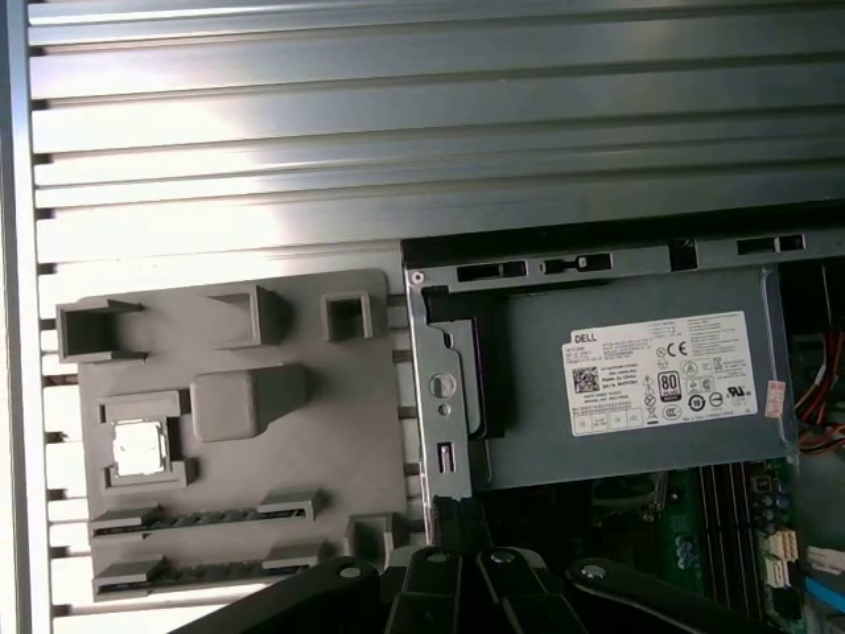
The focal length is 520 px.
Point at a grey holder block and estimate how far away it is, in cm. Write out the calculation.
Location: (235, 403)
Endpoints: (245, 370), (253, 436)
Size in the image = √((253 - 245)² + (436 - 370)²) = 66 px
Real size ≈ 2.8 cm
Depth = focal length × real size / size in the image = 520 × 2.8 / 66 = 22.1 cm
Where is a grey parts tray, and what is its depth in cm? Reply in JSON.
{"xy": [242, 432], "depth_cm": 22.2}
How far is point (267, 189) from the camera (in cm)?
37.4
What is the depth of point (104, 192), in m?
0.372
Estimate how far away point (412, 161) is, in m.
0.376
